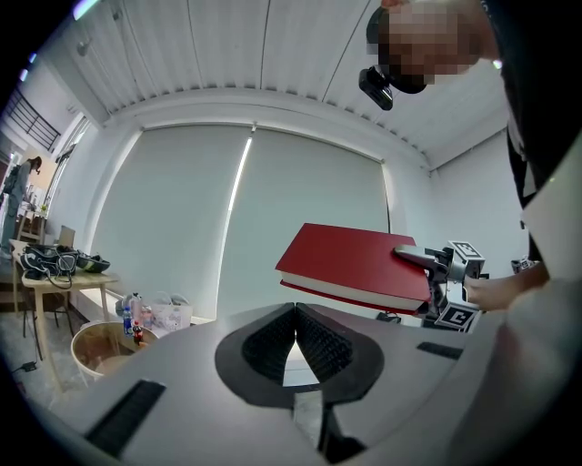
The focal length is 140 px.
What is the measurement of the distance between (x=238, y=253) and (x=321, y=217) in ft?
2.685

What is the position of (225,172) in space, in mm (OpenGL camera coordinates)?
(-660, 599, -1220)

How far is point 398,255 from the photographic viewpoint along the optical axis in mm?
228

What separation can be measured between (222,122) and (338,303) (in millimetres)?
2374

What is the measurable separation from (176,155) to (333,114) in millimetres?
1844

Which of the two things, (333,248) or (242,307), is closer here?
(333,248)

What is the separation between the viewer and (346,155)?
5.009 ft

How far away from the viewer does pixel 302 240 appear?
1.066 feet

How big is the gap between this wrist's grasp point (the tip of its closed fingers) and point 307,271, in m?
0.156

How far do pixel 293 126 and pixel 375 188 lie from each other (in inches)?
48.70

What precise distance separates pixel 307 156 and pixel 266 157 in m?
0.453

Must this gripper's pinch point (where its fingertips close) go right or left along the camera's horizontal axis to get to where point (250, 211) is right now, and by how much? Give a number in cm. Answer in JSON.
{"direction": "left", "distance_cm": 37.4}

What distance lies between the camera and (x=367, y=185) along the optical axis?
149.8cm

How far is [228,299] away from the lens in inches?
39.78

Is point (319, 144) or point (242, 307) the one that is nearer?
point (242, 307)

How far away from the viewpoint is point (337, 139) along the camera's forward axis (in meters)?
1.452

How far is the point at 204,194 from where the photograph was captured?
1146mm

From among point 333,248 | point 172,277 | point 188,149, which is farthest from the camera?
point 188,149

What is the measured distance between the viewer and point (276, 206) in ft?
4.057

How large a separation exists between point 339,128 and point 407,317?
7.416 ft

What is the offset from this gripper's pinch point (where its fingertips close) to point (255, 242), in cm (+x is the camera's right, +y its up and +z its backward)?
(-31.2, -3.0, -103.2)

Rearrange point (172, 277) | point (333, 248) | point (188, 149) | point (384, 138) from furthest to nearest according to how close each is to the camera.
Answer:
point (384, 138)
point (188, 149)
point (172, 277)
point (333, 248)

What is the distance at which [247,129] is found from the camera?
1.358 m

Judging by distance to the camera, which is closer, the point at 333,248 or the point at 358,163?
the point at 333,248

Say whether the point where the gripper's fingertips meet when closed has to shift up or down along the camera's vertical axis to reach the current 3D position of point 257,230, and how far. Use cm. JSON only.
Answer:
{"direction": "up", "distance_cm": 7.1}

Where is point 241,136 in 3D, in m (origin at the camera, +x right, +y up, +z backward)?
(-0.574, 1.107, -1.328)

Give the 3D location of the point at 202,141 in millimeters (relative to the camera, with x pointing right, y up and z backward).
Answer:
(-1020, 1044, -1233)
